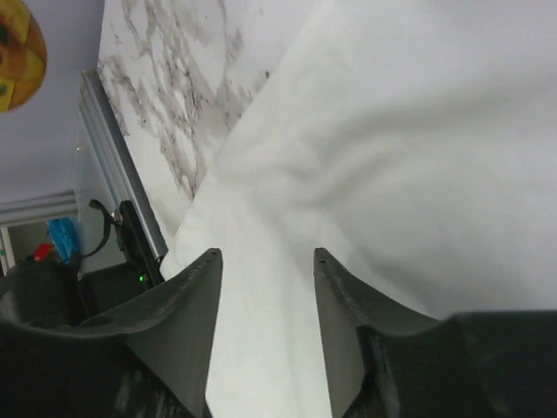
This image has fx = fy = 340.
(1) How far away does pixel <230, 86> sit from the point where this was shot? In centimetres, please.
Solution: 21.1 centimetres
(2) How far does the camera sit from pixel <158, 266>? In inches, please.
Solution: 14.4 inches
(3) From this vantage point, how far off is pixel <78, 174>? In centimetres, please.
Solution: 57.7 centimetres
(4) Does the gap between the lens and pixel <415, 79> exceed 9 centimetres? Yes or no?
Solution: Yes
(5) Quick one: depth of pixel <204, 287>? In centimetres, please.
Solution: 11.7 centimetres
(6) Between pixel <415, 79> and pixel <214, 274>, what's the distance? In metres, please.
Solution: 0.104 metres
